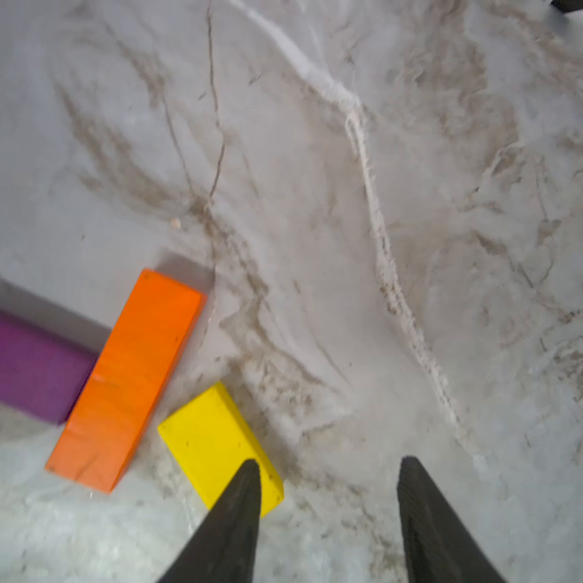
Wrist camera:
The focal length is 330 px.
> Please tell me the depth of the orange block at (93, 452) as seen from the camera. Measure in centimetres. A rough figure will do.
14 cm
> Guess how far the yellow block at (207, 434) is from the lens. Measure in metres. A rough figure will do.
0.15 m
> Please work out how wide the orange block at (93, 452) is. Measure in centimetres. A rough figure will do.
3 cm
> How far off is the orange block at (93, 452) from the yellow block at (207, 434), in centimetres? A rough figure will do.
5 cm
